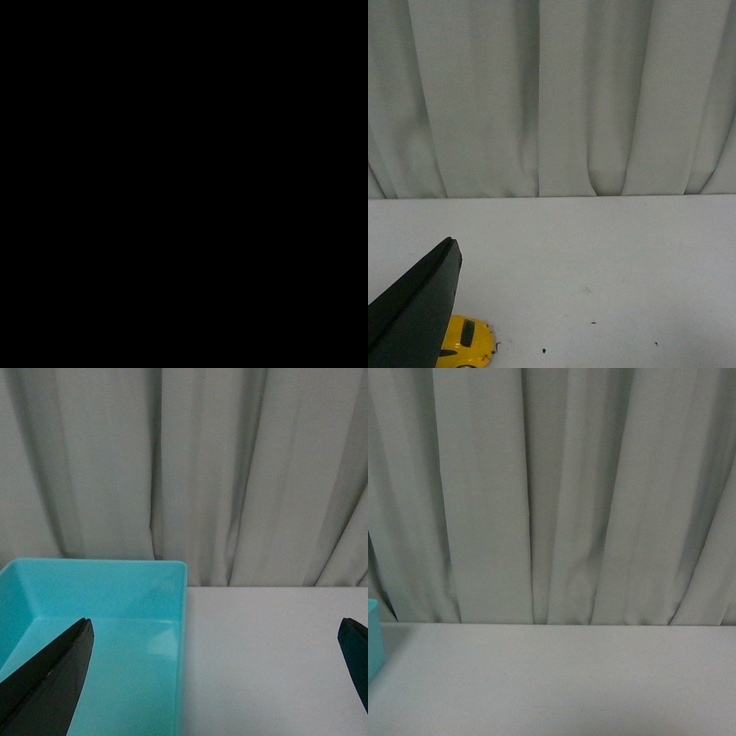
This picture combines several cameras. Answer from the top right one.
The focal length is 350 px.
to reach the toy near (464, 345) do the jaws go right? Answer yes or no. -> No.
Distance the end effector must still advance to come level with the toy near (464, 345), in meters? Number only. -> 0.112
